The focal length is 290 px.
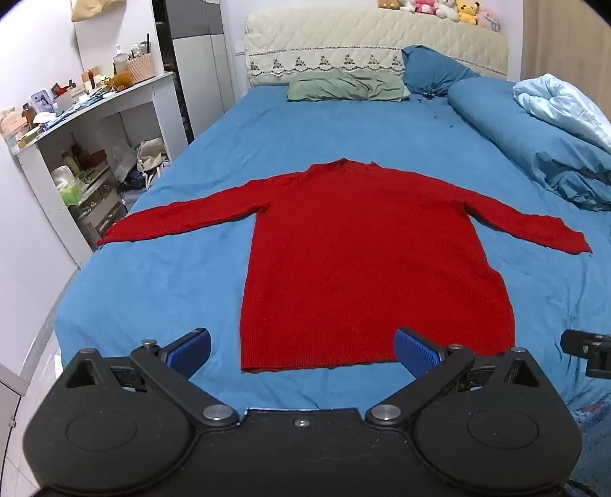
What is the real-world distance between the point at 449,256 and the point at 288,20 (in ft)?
5.839

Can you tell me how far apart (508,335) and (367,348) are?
8.43 inches

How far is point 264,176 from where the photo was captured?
689 millimetres

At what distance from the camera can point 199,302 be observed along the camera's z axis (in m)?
0.414

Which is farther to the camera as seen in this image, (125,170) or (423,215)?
(125,170)

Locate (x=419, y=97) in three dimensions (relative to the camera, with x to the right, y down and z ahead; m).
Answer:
(0.653, -0.927, 1.280)

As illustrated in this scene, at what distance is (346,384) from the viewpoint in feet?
1.014

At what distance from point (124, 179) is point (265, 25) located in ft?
4.292

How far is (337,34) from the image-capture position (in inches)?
51.79

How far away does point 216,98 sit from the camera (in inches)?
60.40

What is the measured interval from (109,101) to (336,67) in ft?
4.293

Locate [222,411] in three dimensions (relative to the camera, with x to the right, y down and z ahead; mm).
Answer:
(-19, 35, 61)

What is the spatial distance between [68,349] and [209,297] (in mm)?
282

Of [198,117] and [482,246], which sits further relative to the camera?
[198,117]

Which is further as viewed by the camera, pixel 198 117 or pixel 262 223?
pixel 198 117

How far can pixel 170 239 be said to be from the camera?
532 millimetres

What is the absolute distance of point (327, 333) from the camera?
359 mm

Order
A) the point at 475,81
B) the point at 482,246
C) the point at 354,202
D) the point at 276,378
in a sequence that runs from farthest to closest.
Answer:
the point at 475,81 → the point at 354,202 → the point at 482,246 → the point at 276,378

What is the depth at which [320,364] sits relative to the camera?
0.328 m

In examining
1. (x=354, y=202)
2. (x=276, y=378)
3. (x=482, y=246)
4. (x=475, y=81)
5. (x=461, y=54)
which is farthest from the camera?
(x=461, y=54)

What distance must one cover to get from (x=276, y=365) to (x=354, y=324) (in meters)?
0.115

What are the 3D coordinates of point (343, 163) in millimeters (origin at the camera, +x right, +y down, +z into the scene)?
(109, -261, 701)

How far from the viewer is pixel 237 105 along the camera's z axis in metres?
1.233
